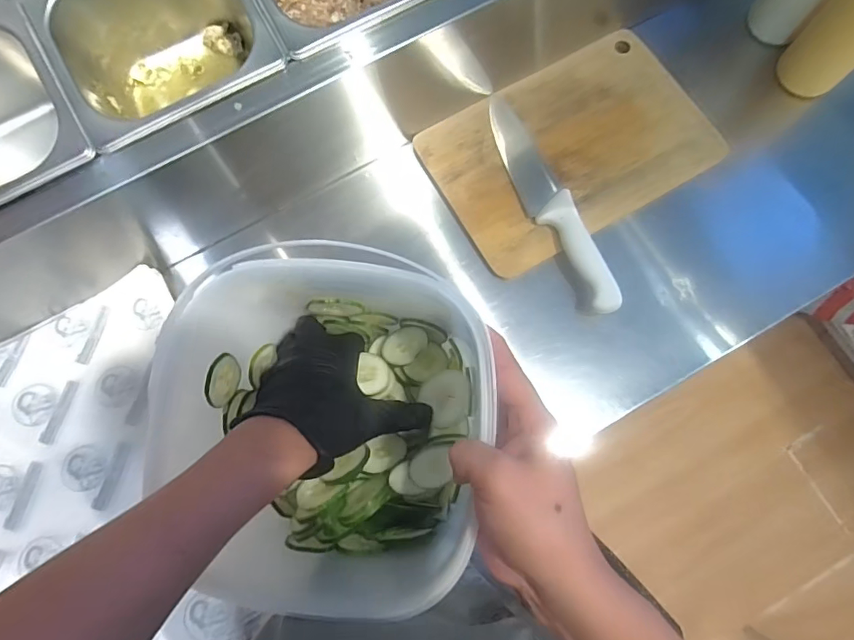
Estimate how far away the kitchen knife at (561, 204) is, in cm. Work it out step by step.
Edge pixels: (489, 110), (619, 308)
Real span across the view ≈ 25.4 cm
Span in the image = √((619 − 489)² + (308 − 110)²) = 237 px
Focal length ≈ 480 px
Distance = focal length × real span / span in the image = 480 × 25.4 / 237 = 51.4 cm
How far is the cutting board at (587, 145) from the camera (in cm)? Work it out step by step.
Edge pixels: (456, 218), (686, 92)
Real span across the view ≈ 29.2 cm
Span in the image = √((686 − 456)² + (218 − 92)²) = 262 px
Distance = focal length × real span / span in the image = 480 × 29.2 / 262 = 53.5 cm
